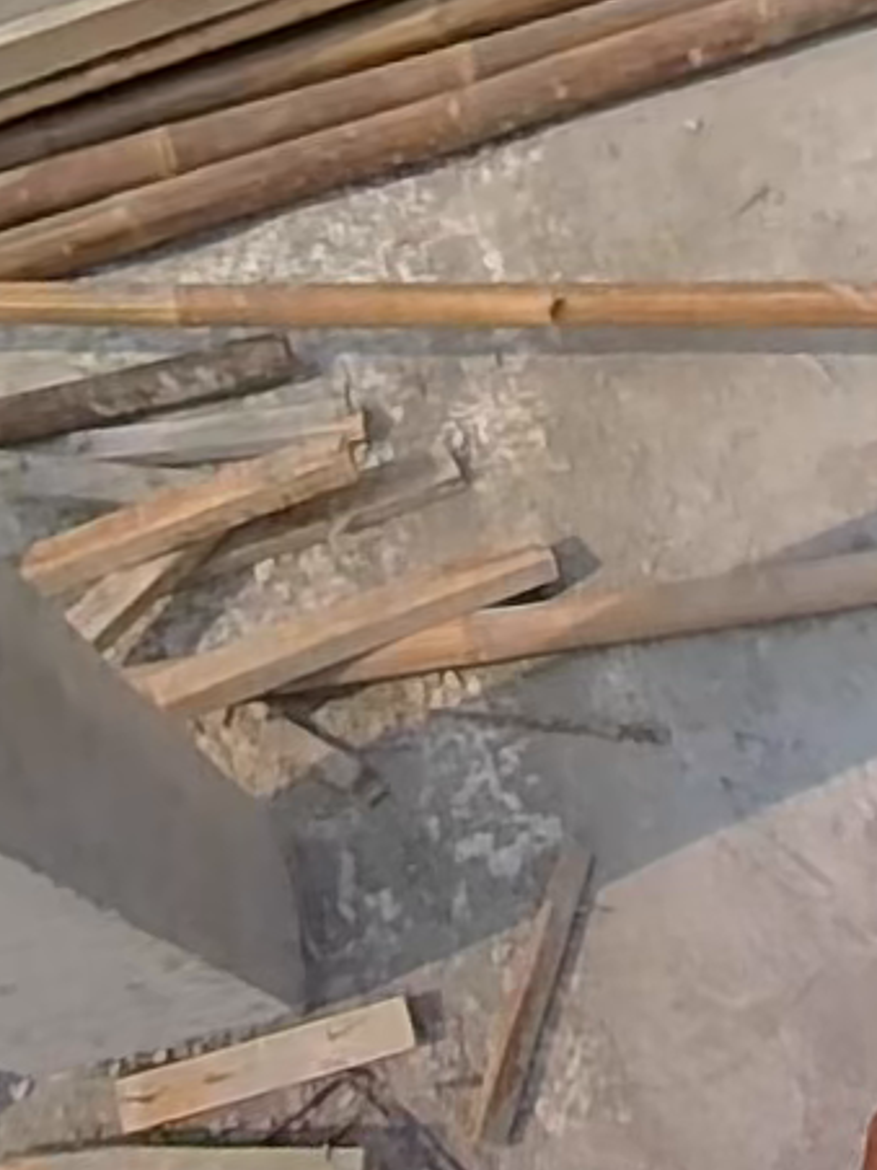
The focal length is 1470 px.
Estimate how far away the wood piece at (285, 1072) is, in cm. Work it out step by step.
Endpoints: (115, 1110), (414, 1021)
True span: about 31.5 cm
Apparent span = sqrt((414 - 115)^2 + (1110 - 1021)^2) = 312 px
Distance from the camera = focal length * true span / apparent span = 1470 * 31.5 / 312 = 148.4 cm
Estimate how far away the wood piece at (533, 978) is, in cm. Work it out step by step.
Endpoints: (579, 848), (485, 1147)
True span: about 32.1 cm
Apparent span = sqrt((579 - 485)^2 + (1147 - 848)^2) = 313 px
Distance from the camera = focal length * true span / apparent span = 1470 * 32.1 / 313 = 150.8 cm
